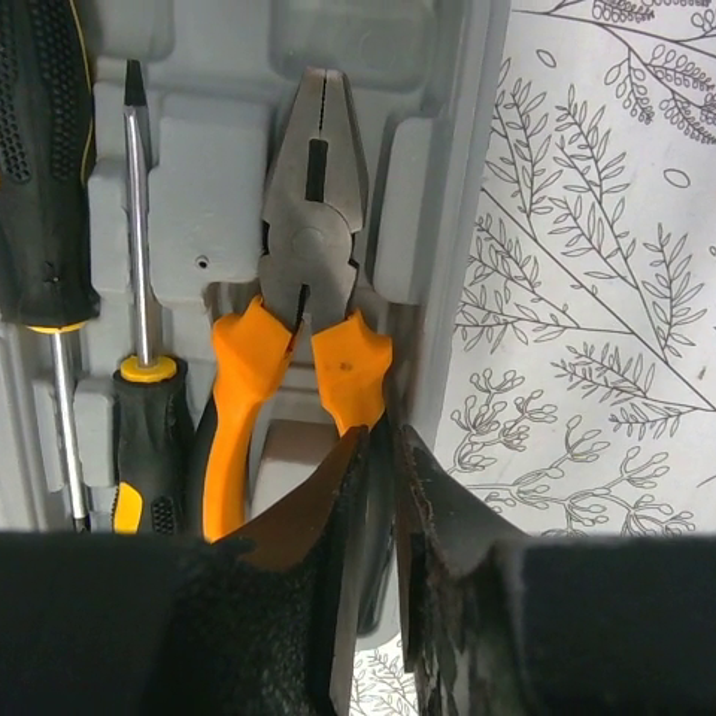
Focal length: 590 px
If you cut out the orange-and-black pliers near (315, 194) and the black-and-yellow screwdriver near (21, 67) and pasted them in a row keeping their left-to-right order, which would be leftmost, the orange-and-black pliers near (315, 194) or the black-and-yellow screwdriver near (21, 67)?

The black-and-yellow screwdriver

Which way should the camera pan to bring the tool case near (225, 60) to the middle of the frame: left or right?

Left

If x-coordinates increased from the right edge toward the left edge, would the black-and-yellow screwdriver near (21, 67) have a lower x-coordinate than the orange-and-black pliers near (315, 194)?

No

